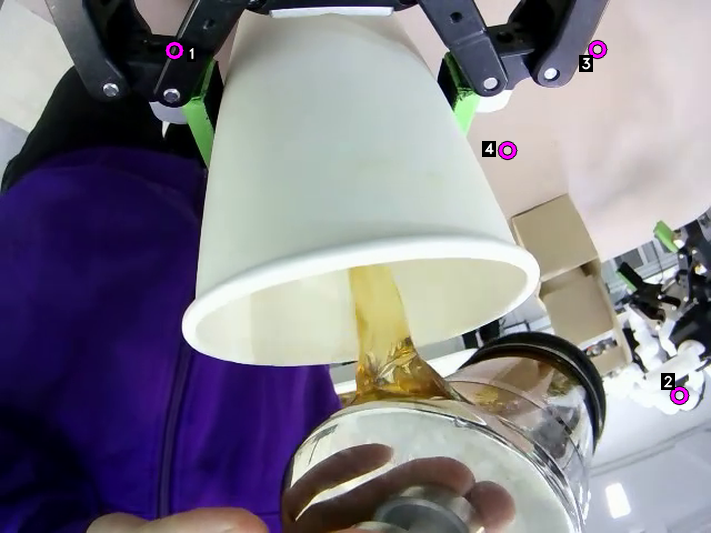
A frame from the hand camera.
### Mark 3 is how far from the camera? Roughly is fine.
244 mm

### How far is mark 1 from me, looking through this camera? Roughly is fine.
76 mm

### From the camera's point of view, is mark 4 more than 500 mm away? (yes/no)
No

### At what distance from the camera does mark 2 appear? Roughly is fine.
1463 mm

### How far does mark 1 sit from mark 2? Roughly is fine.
2293 mm

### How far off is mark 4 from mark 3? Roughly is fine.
132 mm

